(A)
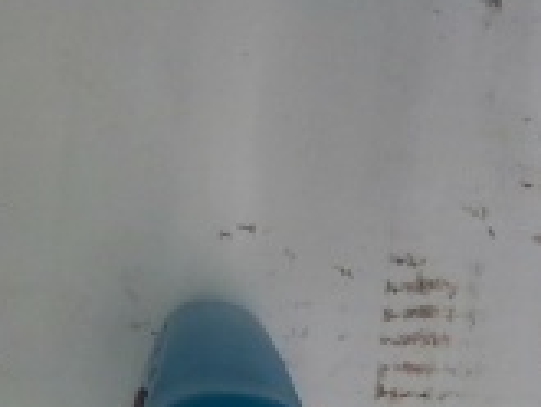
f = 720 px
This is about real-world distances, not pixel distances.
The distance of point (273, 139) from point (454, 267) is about 0.093 m.
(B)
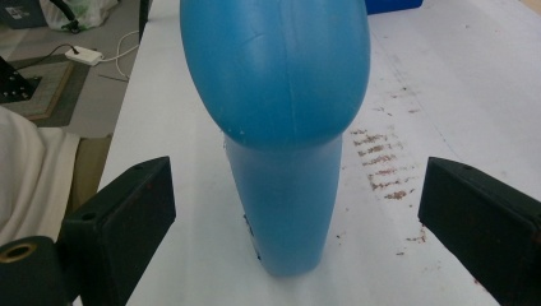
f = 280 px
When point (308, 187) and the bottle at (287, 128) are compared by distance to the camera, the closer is the bottle at (287, 128).
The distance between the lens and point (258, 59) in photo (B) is 0.061 m.
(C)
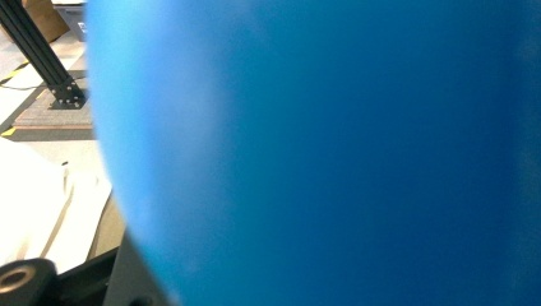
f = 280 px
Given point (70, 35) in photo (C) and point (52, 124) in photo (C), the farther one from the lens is point (70, 35) in photo (C).
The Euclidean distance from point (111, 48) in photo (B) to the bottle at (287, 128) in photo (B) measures 1.847 m.
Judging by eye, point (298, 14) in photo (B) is 0.060 m from the camera.
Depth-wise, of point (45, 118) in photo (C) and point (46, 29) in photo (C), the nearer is point (45, 118) in photo (C).
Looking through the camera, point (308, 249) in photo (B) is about 0.136 m away.
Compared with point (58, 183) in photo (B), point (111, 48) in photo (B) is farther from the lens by 1.241 m.
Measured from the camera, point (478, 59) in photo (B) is 0.297 m away.
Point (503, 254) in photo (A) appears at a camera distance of 0.311 m.
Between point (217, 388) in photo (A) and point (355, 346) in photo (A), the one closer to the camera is point (217, 388) in photo (A).
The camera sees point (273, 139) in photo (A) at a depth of 0.302 m.
